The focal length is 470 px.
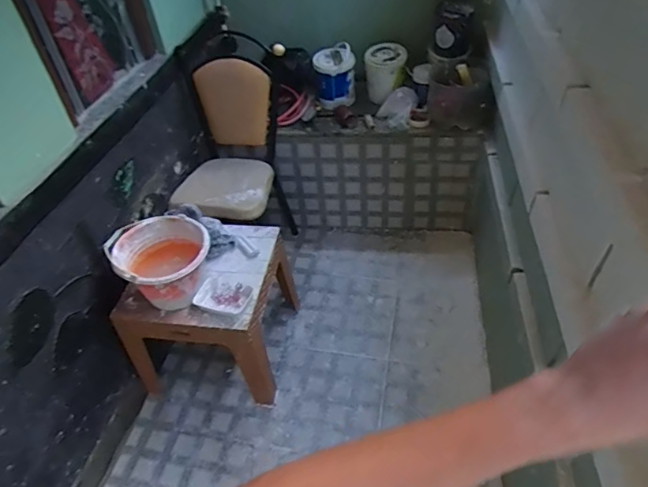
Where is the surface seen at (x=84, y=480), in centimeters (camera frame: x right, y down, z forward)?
(-70.8, 70.0, 138.9)

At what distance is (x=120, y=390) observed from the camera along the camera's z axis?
1569mm

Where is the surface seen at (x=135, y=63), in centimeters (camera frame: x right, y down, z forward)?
(-62.4, -59.4, 156.8)

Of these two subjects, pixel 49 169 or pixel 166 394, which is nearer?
pixel 49 169

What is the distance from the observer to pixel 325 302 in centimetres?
199.3

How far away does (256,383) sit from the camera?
5.118 ft

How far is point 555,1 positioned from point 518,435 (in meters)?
1.19

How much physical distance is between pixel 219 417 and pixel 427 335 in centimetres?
83.8

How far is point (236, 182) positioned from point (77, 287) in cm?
68.0

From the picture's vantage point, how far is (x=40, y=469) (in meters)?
1.22

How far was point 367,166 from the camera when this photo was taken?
206.9 centimetres

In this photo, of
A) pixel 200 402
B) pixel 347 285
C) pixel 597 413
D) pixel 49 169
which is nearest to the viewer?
pixel 597 413

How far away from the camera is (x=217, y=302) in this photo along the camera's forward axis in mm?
1438

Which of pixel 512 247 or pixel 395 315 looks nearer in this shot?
pixel 512 247

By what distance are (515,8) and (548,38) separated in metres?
0.30

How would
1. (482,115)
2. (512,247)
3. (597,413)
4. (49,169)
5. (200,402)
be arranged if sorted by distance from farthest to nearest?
(482,115)
(200,402)
(512,247)
(49,169)
(597,413)

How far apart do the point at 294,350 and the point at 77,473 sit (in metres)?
0.80

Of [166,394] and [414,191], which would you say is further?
[414,191]

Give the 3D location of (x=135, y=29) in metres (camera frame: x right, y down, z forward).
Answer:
(-0.609, -0.689, 1.532)

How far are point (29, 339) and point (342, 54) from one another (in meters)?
1.51

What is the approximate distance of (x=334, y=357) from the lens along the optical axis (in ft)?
5.93

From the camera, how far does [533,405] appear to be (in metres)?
0.31

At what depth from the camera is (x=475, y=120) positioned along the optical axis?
185.3 cm
